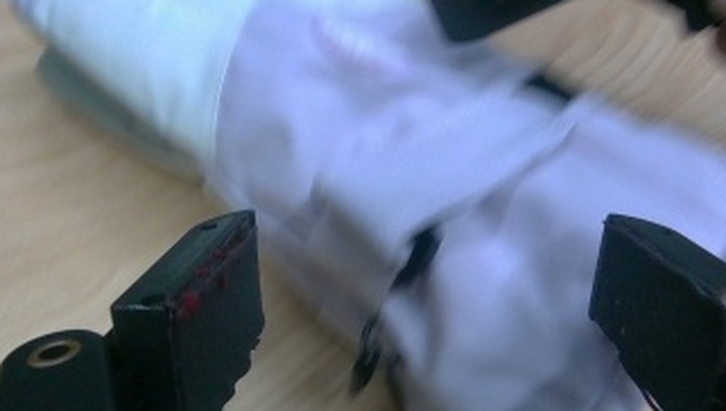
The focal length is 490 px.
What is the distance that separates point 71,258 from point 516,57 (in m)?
0.242

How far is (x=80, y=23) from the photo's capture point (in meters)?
0.165

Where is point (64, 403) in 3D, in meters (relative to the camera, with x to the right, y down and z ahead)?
(-0.034, 0.023, 0.055)

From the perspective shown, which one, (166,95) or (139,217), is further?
(139,217)

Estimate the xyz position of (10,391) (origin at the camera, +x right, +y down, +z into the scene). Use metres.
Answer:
(-0.041, 0.022, 0.057)

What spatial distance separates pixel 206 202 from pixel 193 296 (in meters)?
0.129

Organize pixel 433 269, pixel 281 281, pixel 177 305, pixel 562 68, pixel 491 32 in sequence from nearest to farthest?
1. pixel 177 305
2. pixel 433 269
3. pixel 491 32
4. pixel 281 281
5. pixel 562 68

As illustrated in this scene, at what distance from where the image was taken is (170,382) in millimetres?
66

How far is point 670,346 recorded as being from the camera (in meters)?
0.074

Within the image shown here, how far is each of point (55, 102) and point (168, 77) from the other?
0.312ft

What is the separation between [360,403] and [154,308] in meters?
0.102

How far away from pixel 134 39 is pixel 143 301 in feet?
0.401

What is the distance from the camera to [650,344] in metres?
0.078

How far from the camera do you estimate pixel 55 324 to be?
0.155 m

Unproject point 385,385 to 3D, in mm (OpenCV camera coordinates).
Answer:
(7, 58, 154)

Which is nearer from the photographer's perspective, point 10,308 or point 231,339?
point 231,339

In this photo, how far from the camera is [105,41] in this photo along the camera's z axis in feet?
0.530

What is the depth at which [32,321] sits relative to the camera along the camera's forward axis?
0.506 ft

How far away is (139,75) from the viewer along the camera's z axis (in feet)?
0.517

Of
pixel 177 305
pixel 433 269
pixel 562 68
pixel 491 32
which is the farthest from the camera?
pixel 562 68

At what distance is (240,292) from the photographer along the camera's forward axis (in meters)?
0.087

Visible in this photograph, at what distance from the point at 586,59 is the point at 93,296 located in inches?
11.13

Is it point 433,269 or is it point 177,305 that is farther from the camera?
point 433,269
